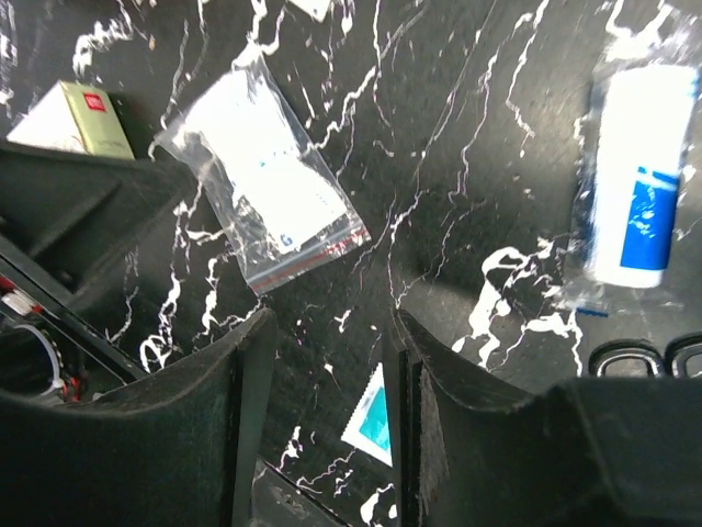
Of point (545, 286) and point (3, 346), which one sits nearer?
point (545, 286)

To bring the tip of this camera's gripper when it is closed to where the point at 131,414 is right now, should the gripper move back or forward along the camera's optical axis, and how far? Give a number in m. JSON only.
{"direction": "back", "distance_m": 0.096}

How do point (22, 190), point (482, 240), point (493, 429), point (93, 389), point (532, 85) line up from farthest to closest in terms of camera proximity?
point (93, 389) → point (482, 240) → point (532, 85) → point (22, 190) → point (493, 429)

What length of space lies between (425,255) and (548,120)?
0.087 m

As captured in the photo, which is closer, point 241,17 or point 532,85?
point 532,85

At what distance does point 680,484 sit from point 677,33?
0.688 ft

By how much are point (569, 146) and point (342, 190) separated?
116 millimetres

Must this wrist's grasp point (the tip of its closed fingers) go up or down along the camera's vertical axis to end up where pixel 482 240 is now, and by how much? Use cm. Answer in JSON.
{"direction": "up", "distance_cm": 3.0}

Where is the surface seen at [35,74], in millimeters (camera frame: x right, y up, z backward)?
(-243, 149, -328)

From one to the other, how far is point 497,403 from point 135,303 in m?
0.327

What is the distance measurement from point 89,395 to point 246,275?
215 mm

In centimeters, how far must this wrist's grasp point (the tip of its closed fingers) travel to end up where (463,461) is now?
9.7

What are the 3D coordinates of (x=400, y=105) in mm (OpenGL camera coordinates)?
(25, 83, -222)

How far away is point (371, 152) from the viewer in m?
0.233

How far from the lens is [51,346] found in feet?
1.187

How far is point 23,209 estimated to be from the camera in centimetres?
16.5

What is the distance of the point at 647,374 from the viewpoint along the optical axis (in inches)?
7.80

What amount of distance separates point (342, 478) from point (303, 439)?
36mm

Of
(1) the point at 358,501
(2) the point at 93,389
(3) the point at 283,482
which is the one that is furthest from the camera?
(2) the point at 93,389

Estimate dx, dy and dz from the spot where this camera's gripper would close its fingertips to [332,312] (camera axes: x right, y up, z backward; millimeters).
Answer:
(-3, -10, -112)

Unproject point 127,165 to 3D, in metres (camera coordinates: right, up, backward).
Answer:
(-0.097, 0.044, -0.186)

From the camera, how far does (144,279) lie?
323mm

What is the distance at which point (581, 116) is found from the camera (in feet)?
0.626

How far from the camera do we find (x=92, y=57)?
0.301 meters

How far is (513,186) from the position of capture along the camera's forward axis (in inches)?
8.16

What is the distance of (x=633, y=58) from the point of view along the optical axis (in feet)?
0.588

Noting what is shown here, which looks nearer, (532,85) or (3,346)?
(532,85)
